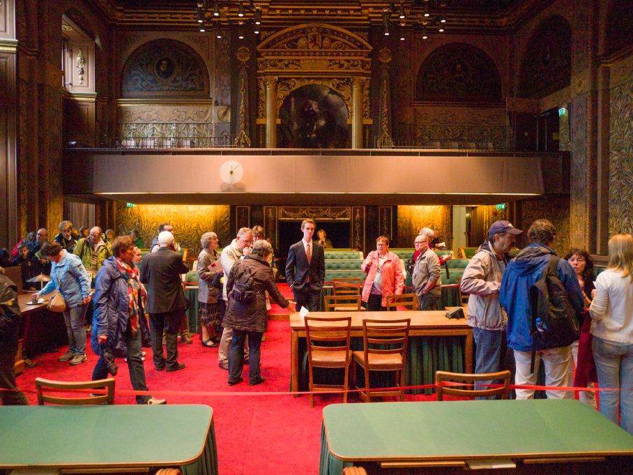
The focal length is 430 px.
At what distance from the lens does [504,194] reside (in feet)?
37.0

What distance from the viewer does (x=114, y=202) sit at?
531 inches

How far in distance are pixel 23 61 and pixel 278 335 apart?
7240mm

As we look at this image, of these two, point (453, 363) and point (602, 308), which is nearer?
point (602, 308)

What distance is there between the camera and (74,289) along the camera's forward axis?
5.01 meters

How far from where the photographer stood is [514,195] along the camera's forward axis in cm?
1150

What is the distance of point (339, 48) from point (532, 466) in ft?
44.1

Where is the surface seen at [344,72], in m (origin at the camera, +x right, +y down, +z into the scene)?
(0.85, -5.12, 13.54)

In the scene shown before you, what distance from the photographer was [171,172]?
10.6 m

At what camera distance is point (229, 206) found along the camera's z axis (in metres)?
13.7

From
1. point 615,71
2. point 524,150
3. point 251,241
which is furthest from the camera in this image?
point 524,150

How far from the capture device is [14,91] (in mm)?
7883

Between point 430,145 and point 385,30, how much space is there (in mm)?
3570

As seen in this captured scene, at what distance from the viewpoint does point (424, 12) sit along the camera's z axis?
11.0 meters

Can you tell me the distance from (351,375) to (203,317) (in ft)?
8.19

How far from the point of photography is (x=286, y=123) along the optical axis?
1376 cm

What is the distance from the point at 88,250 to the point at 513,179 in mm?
9778

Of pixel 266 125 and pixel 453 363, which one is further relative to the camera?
pixel 266 125

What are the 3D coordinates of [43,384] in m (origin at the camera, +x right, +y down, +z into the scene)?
(-1.47, 0.79, 2.28)

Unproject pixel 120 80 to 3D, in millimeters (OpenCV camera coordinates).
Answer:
(-6292, -5025, 13700)

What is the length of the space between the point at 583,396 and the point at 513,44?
1377 cm

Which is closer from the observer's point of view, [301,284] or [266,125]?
[301,284]

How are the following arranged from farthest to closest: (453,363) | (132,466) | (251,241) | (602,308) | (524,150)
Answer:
(524,150)
(251,241)
(453,363)
(602,308)
(132,466)
